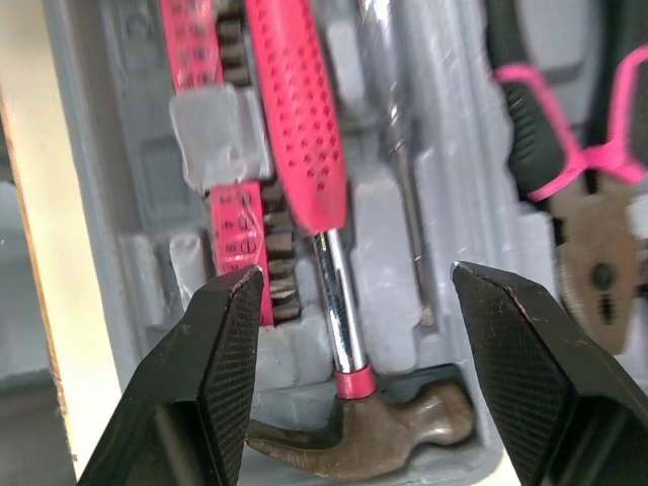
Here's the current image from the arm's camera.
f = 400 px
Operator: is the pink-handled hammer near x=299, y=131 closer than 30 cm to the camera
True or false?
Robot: true
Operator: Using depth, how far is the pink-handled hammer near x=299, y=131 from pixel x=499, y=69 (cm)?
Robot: 6.8 cm
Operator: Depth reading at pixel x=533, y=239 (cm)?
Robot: 12.9 cm
